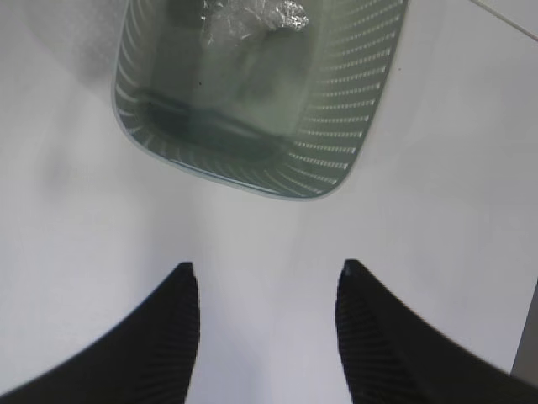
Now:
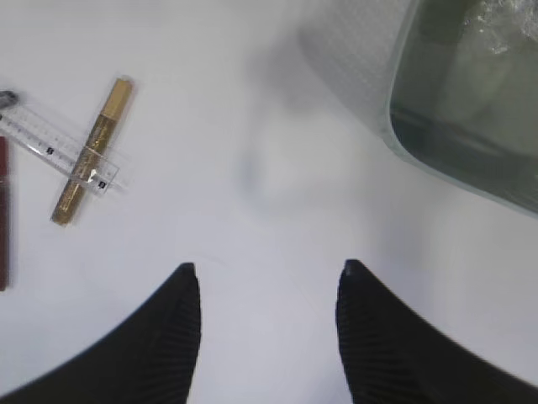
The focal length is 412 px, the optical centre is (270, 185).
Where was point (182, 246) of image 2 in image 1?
out of view
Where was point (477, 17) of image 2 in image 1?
[217, 2]
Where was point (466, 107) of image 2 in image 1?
[221, 92]
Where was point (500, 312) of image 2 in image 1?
[276, 282]
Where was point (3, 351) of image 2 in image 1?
out of view
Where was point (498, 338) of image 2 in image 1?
[277, 306]
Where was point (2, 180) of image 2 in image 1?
out of view
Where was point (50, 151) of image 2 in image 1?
out of view
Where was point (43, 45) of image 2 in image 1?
out of view
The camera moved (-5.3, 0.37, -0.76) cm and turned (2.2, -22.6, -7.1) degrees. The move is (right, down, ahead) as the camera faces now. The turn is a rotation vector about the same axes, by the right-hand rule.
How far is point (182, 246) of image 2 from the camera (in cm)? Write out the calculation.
Match in image 1: out of view, so can't triangulate
Estimated depth ≈ 34.2 cm
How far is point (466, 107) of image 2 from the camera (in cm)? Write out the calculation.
Match in image 1: (221, 92)
Lens distortion: small
Without the rotation = (221, 92) rotated by (-2.2, 22.6, 7.1) degrees = (398, 110)
Shift in x = 398 − 466 = -68 px
Pixels from centre = 398 − 270 = 128 px
Depth = (focal length × move right − pixels from centre × move ahead) / shift = (412 × (-5.3) − 128 × (-0.76)) / (-68) = (-2183.6 − (-97.28)) / (-68) = -2086.32 / (-68) = 30.7 cm
